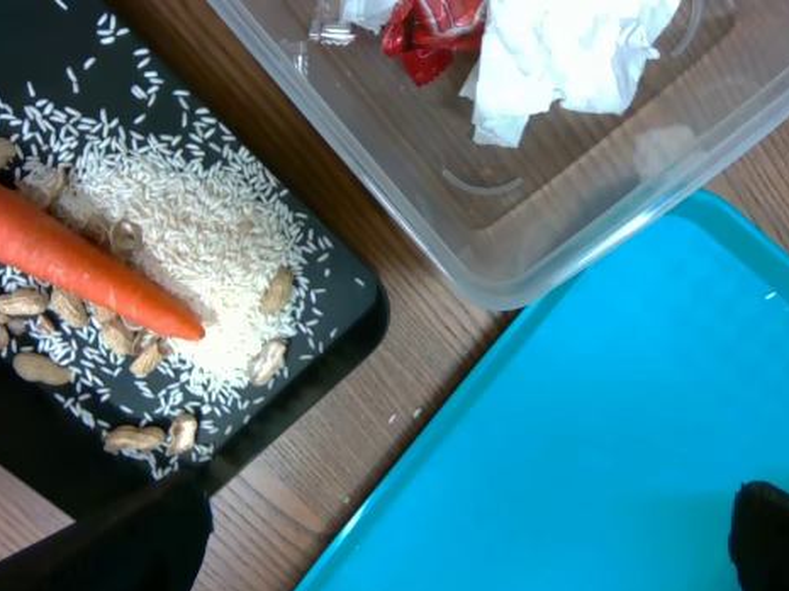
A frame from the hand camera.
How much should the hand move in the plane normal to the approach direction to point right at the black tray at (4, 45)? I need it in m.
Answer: left: 0.202, up: 0.070
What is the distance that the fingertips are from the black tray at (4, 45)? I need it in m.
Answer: 0.287
